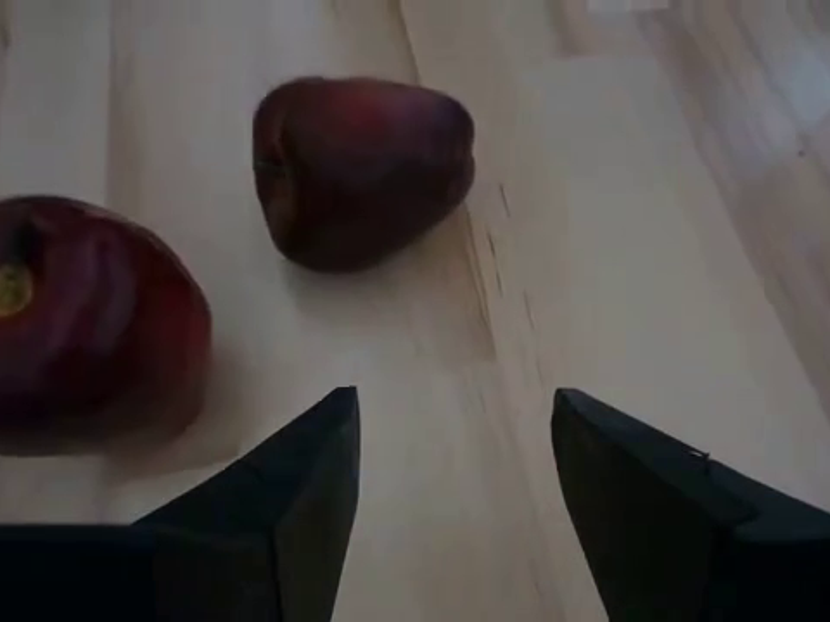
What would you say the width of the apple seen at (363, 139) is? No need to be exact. I'd put it at 7 cm.
